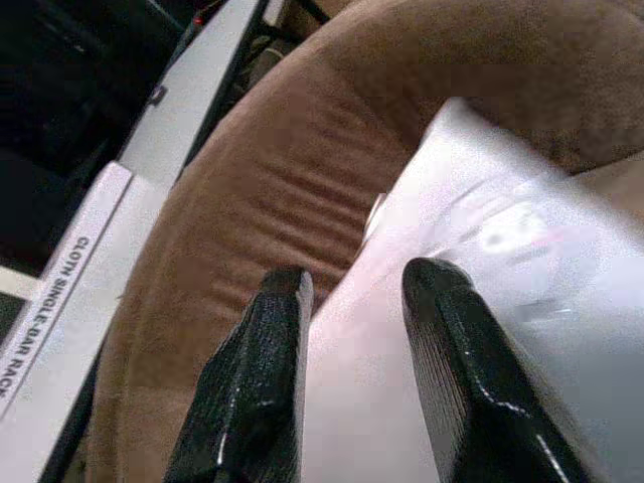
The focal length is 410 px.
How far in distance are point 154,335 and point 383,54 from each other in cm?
42.8

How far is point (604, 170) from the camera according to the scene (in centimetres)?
48.8

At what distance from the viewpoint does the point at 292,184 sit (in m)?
0.517

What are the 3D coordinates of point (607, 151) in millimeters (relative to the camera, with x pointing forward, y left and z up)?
(475, -328, 106)

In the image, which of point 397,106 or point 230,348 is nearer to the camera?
point 230,348

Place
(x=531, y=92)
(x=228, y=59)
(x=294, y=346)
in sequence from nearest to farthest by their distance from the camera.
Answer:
(x=294, y=346), (x=531, y=92), (x=228, y=59)

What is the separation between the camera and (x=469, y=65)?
17.69 inches

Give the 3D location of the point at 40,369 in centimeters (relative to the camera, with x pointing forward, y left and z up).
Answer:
(74.9, 52.3, -23.3)

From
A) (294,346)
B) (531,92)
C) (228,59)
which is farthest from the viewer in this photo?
(228,59)

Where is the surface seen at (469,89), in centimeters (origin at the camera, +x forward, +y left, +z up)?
(46.3, -16.3, 17.4)

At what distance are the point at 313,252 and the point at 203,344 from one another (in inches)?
6.72

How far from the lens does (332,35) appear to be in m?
0.511

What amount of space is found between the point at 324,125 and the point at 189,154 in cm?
27.0

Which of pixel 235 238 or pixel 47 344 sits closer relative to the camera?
pixel 235 238

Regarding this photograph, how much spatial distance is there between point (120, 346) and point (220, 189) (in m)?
0.227

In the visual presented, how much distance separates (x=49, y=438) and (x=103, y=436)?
124mm

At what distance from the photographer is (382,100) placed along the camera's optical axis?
1.630 feet

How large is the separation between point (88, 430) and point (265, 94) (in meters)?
0.491

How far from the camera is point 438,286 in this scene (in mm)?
81

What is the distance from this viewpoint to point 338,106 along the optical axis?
1.670 feet

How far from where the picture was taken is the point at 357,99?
0.503 metres

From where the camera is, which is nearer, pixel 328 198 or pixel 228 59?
pixel 328 198

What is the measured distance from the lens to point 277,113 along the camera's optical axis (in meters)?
0.524
